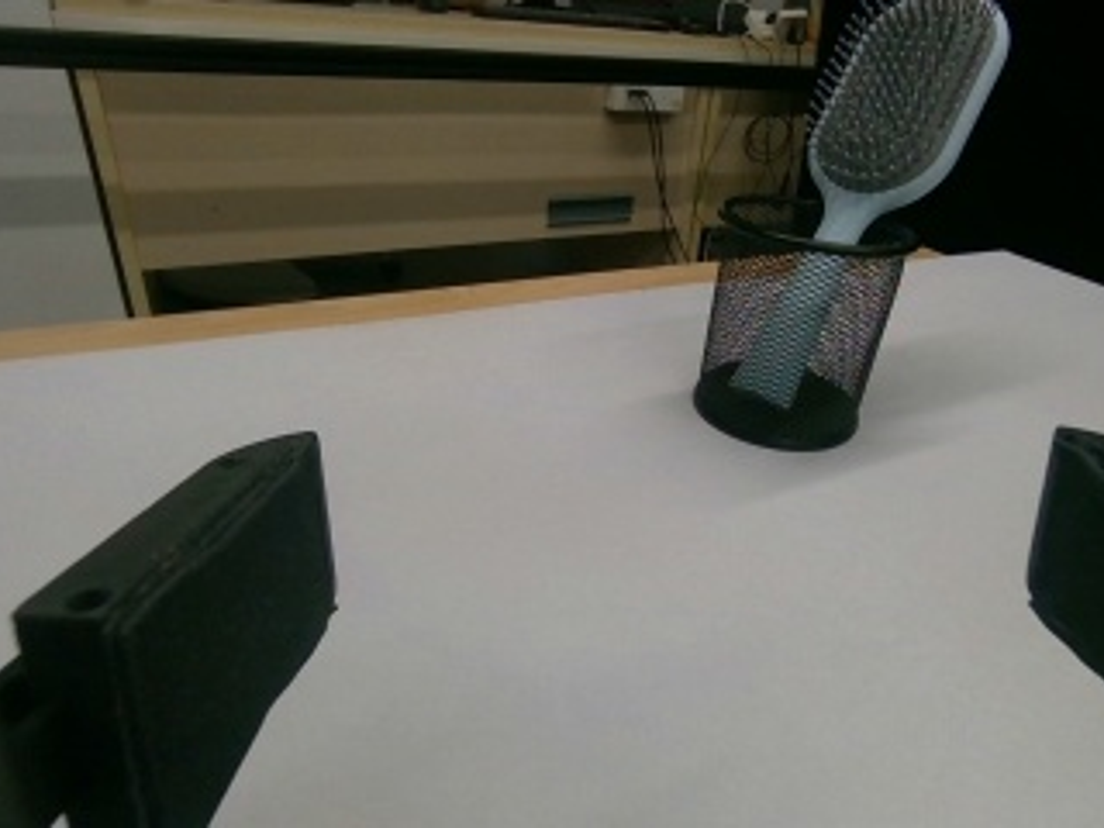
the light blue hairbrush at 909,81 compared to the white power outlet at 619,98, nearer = light blue hairbrush
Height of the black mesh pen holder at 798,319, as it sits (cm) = 9.7
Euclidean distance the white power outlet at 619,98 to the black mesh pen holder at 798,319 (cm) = 133.2
